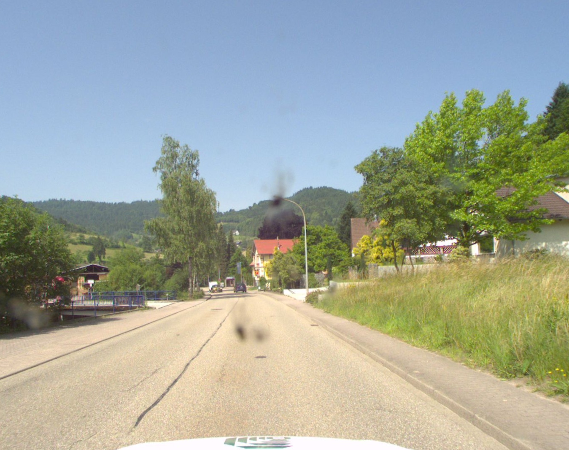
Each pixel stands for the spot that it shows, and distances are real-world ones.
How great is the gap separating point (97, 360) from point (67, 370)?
0.91 meters

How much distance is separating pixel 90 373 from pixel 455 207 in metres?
25.2

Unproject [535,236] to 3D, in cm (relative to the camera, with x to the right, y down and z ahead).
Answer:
(1627, 93, 2835)

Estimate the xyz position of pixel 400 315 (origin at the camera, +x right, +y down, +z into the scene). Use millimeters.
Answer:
(3014, 2394, 10870)

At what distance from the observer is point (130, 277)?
166 feet

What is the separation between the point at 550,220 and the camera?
942 inches

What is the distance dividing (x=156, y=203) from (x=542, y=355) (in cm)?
4236

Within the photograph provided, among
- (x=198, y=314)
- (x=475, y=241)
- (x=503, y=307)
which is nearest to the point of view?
(x=503, y=307)

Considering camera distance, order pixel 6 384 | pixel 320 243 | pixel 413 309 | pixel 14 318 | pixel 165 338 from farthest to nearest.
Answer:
pixel 320 243 → pixel 14 318 → pixel 165 338 → pixel 413 309 → pixel 6 384

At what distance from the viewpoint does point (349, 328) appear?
12.3m

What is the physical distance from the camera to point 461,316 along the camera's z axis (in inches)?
331

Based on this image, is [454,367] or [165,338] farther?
[165,338]

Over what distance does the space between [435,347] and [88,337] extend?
10779 millimetres

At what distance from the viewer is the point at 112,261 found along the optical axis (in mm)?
54457

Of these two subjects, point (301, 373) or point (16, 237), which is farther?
point (16, 237)

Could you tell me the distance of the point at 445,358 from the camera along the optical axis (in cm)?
716

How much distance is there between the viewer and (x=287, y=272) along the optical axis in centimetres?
4708

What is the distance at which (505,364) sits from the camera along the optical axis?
6000 millimetres

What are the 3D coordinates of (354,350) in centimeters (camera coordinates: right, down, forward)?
(154, 277, 899)

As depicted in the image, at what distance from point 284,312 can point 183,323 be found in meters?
5.88

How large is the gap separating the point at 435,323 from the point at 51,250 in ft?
55.6

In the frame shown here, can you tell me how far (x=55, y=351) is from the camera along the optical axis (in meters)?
10.0
